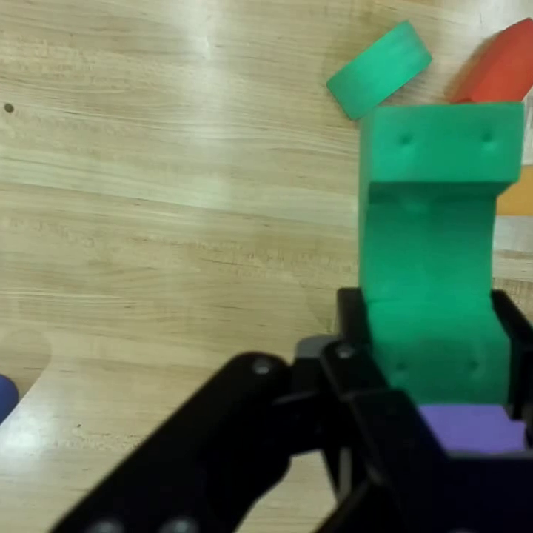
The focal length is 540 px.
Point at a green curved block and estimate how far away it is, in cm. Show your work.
Pixel: (393, 60)
Edges: (338, 102), (420, 39)
Size in pixels = sqrt((420 - 338)^2 + (102 - 39)^2) = 103 px
Physical size: about 7.5 cm
Depth = focal length * physical size / size in pixels = 540 * 7.5 / 103 = 39.3 cm
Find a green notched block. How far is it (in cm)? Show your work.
Pixel: (442, 150)
Edges: (436, 402), (442, 105)
Size in pixels = sqrt((442 - 436)^2 + (402 - 105)^2) = 297 px
Physical size: about 7.7 cm
Depth = focal length * physical size / size in pixels = 540 * 7.7 / 297 = 14.0 cm
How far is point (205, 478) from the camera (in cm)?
8.7
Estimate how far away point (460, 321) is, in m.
0.150
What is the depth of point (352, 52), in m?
0.427
